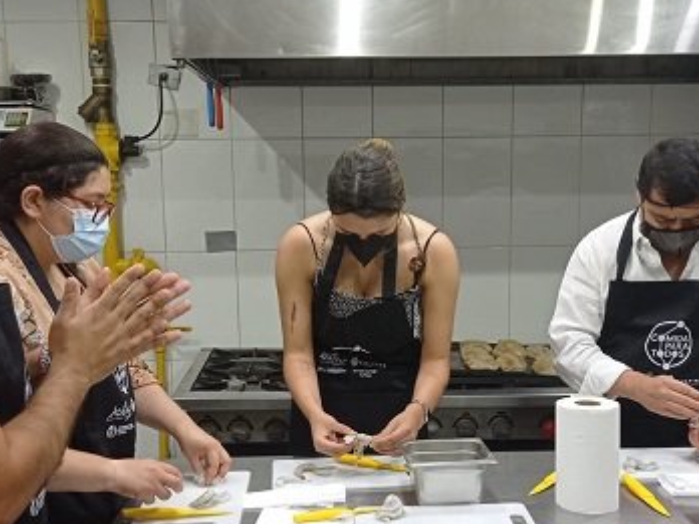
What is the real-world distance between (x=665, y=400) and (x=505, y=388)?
838 mm

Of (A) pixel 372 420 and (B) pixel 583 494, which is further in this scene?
(A) pixel 372 420

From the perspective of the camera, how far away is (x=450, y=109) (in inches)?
120

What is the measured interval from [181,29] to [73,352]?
53.6 inches

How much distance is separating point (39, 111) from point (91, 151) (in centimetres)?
149

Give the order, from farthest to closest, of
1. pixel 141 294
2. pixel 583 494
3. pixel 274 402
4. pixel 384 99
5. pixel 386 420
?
pixel 384 99, pixel 274 402, pixel 386 420, pixel 583 494, pixel 141 294

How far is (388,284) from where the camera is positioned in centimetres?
206

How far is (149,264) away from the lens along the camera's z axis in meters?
3.02

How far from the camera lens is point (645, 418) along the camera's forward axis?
2.07m

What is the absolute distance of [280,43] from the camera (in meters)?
2.27

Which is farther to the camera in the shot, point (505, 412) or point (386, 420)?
point (505, 412)

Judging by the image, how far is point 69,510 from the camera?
57.9 inches

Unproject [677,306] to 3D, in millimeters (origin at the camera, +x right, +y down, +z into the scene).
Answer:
(782, 106, 1991)

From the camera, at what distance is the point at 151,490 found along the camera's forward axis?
140cm

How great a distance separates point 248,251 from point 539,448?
49.4 inches

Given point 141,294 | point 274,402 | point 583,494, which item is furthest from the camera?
point 274,402

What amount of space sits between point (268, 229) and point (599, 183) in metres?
1.22

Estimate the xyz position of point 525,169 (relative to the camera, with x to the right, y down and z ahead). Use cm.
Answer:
(64, -33, 307)

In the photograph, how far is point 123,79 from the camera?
3.03 metres

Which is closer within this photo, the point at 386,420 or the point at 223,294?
the point at 386,420

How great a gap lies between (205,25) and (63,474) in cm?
131

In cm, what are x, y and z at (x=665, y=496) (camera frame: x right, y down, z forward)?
(59, 44, 155)

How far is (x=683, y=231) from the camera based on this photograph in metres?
1.97
